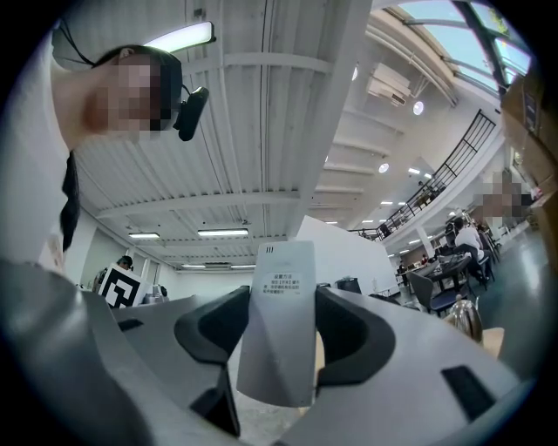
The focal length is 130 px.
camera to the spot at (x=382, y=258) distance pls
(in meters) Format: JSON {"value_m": 4.105}
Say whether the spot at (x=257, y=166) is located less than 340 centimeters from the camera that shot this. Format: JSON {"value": true}
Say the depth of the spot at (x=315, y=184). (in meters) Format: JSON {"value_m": 1.907}
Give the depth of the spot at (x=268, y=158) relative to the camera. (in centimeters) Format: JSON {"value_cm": 172.2}
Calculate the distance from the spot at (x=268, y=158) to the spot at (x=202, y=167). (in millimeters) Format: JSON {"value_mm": 973}
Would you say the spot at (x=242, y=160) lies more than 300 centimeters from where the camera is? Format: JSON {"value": false}
